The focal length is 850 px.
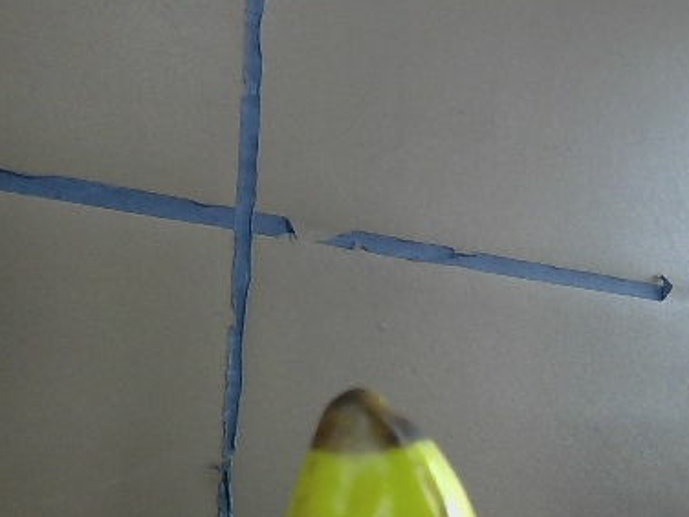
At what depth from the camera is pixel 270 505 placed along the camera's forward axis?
374 mm

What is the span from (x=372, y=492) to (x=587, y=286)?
1.194ft

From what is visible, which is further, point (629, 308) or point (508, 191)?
point (629, 308)

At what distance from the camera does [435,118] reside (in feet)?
1.491

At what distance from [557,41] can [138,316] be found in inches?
12.18

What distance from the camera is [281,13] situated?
406 millimetres

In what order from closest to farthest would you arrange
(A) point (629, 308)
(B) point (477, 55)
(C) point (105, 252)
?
1. (C) point (105, 252)
2. (B) point (477, 55)
3. (A) point (629, 308)

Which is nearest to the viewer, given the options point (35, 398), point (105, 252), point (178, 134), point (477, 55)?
point (35, 398)

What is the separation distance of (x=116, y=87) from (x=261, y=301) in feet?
0.360

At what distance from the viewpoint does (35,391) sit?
1.060 ft

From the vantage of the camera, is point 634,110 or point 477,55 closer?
point 477,55

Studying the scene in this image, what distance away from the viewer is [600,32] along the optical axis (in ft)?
1.769

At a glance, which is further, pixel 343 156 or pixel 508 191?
pixel 508 191

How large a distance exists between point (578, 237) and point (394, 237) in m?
0.137

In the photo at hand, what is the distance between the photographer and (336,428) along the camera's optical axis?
18.5 centimetres

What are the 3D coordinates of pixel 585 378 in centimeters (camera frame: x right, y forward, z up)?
(14.1, 49.9, -7.1)

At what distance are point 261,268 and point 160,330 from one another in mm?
56

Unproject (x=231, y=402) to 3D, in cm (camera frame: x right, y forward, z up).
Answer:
(-4.9, 36.9, -6.3)

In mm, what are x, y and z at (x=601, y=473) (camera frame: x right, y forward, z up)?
(152, 499, -127)

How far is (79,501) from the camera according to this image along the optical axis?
1.073 feet

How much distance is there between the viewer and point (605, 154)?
20.89 inches

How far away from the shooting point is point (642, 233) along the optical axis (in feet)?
1.780

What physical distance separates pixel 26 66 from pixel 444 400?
0.821 feet
